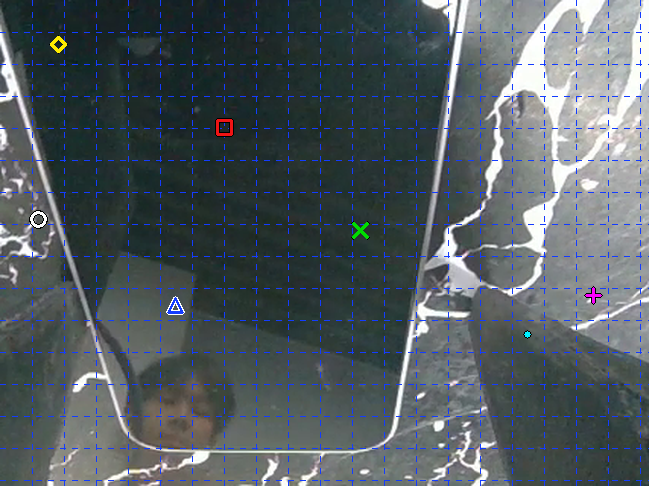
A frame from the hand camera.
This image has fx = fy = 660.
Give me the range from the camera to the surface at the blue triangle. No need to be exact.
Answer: About 148 mm.
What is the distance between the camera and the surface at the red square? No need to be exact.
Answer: About 118 mm.
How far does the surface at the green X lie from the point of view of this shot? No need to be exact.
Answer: About 136 mm.
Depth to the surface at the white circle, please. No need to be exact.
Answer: About 133 mm.
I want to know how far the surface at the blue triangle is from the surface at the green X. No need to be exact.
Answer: About 46 mm.
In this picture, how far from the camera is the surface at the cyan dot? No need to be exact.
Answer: About 118 mm.
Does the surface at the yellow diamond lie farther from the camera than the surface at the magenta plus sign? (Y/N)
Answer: N.
